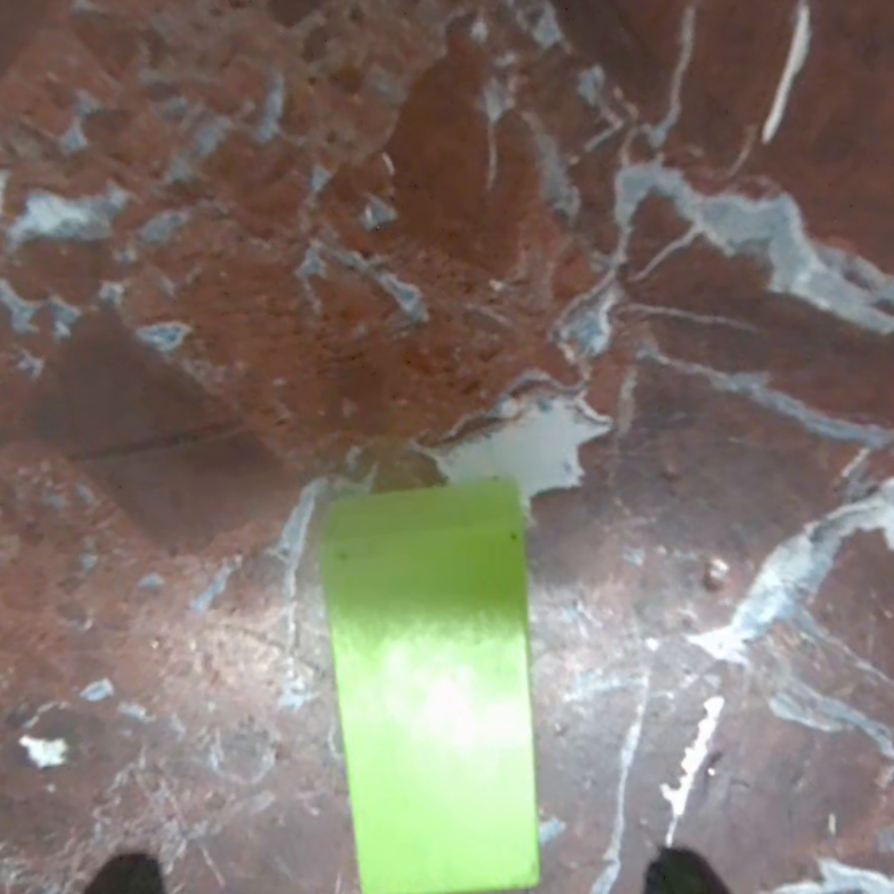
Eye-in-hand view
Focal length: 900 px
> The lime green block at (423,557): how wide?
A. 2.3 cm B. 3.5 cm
A.
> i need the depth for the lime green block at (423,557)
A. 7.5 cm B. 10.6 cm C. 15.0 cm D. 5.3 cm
B.
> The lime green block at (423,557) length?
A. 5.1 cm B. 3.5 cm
A.
